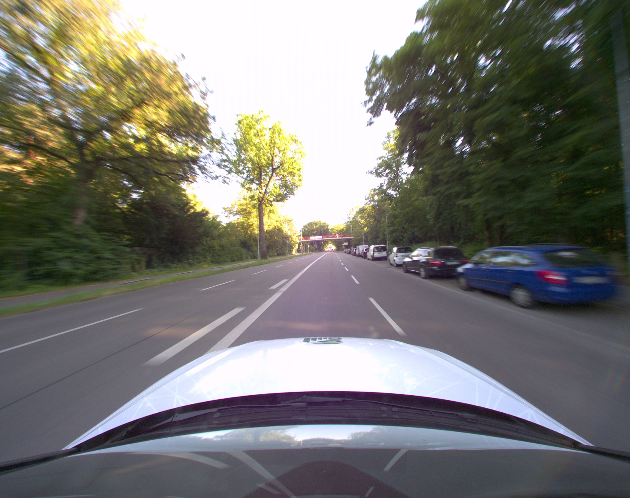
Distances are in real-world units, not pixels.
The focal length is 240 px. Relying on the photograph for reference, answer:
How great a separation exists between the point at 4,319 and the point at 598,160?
17247 mm

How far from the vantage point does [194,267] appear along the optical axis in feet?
74.8

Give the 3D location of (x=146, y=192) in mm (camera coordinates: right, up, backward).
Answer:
(-12131, 3807, -16565)

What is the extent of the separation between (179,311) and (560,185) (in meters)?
13.3

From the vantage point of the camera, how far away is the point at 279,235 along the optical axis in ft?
185

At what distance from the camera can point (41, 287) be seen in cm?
1066

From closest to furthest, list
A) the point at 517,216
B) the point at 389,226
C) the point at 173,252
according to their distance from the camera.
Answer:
the point at 517,216
the point at 173,252
the point at 389,226

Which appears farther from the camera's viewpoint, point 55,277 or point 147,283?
point 55,277

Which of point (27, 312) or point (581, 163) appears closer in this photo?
point (27, 312)

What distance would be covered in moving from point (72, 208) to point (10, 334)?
11.7 m

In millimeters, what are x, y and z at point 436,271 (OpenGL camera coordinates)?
(5264, -1060, -10581)

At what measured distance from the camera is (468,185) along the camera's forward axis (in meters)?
11.3

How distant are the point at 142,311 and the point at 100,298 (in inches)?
139

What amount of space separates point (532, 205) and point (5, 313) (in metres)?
16.3

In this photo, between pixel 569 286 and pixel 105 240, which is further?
pixel 105 240

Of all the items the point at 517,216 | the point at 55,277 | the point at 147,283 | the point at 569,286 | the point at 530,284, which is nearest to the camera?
the point at 569,286

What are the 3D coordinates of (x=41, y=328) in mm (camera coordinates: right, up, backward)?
(-5746, -1654, -4868)

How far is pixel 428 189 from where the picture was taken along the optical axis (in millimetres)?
16091

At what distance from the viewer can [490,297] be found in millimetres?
6983

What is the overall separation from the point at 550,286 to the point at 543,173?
6129mm

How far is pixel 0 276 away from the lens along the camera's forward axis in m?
9.71

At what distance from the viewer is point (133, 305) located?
6.90m

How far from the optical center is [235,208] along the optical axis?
153ft
